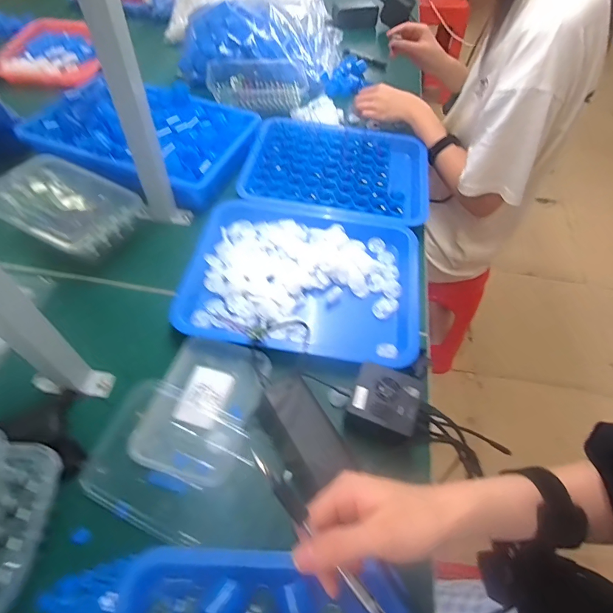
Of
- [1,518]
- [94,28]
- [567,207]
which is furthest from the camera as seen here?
[567,207]

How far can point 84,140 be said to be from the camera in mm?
659

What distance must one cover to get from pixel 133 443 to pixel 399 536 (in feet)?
1.053

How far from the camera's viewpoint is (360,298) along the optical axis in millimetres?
583

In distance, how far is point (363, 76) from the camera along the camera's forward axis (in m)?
0.967

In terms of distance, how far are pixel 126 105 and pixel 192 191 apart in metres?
0.166

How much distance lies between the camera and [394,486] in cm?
27.8

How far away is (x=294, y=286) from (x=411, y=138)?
0.427 metres

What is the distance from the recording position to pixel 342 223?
65.0 centimetres

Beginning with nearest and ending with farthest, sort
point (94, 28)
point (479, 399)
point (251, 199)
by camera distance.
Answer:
point (94, 28) < point (251, 199) < point (479, 399)

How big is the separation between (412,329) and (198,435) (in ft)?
1.010

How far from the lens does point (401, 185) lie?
70.1cm

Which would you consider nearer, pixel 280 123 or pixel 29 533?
pixel 29 533

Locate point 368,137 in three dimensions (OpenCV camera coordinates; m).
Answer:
(0.122, -0.331, 0.766)

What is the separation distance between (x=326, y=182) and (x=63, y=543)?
0.611 metres

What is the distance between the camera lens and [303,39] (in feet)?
2.867

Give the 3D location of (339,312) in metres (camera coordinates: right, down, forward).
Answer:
(0.048, 0.009, 0.568)

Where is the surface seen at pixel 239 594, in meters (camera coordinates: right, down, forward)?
(-0.060, 0.259, 0.351)

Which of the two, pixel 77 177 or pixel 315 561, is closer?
pixel 315 561

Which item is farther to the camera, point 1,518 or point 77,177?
point 77,177

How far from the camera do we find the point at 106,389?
0.488 meters

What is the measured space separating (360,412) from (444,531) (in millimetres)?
190

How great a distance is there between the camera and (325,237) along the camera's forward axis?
0.624 meters
